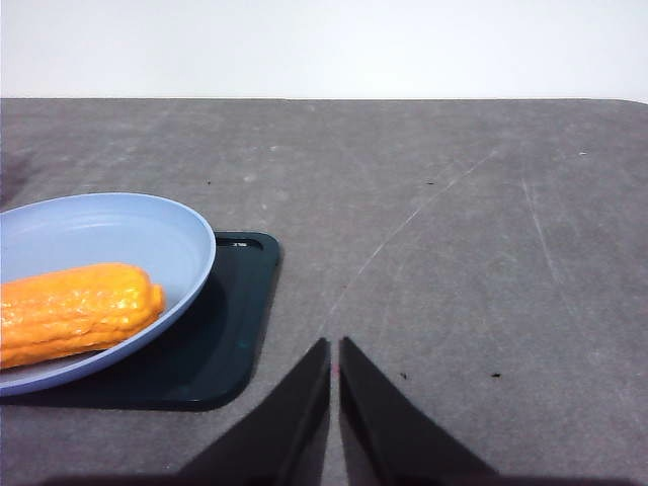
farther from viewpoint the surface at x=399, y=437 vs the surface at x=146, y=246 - The surface at x=146, y=246
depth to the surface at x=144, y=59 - 667 mm
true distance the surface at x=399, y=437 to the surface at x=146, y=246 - 310 mm
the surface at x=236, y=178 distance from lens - 469 mm
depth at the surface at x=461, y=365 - 265 mm
